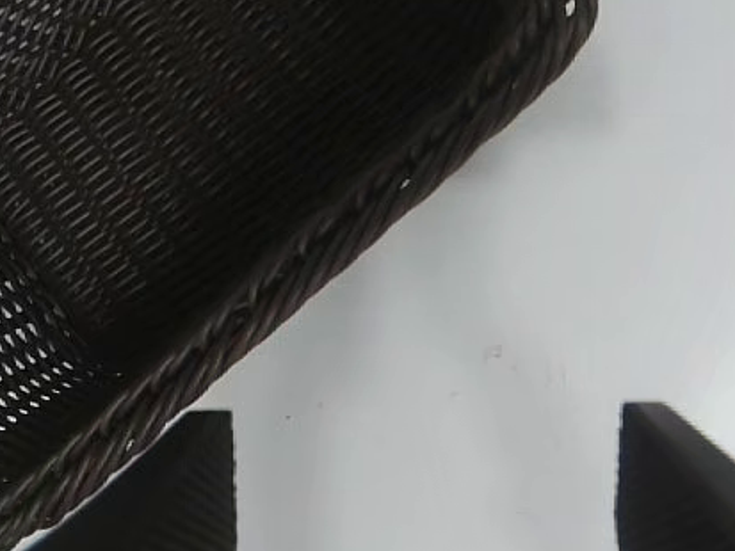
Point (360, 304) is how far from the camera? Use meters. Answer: 0.355 m
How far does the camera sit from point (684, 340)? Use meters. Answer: 0.318 m
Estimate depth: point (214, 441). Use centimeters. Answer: 11.2 cm
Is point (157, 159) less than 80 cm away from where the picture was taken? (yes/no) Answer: Yes
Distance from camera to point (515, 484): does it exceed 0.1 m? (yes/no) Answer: Yes
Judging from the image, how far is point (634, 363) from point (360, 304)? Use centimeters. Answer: 10.5 cm
